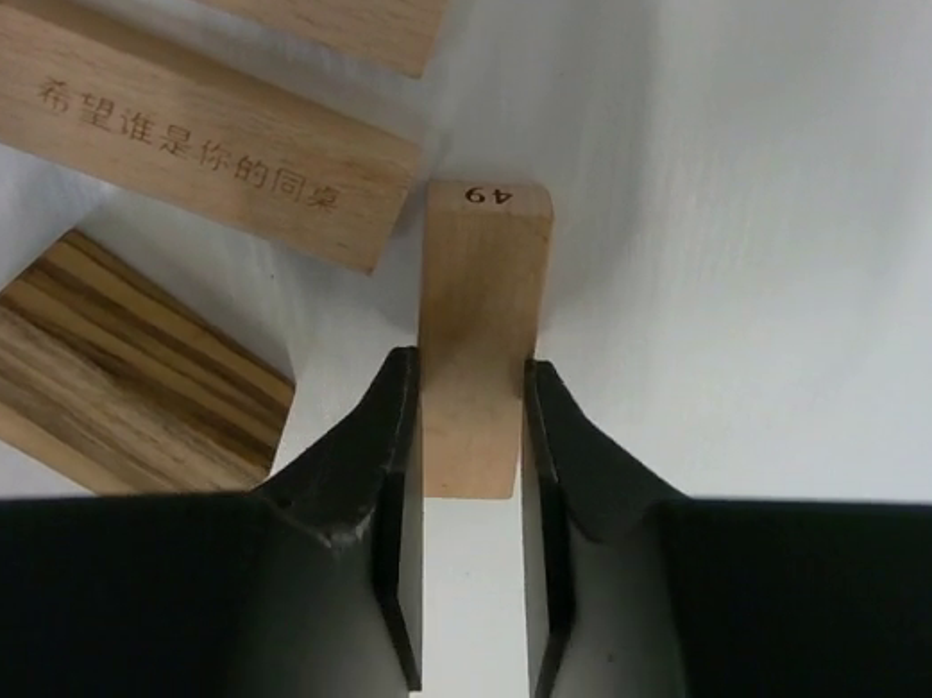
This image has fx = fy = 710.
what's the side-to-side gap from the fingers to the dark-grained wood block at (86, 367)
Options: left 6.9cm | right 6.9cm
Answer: left 6.9cm
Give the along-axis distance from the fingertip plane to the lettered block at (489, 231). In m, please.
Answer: 0.008m
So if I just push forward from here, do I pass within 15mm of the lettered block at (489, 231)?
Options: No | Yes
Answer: No
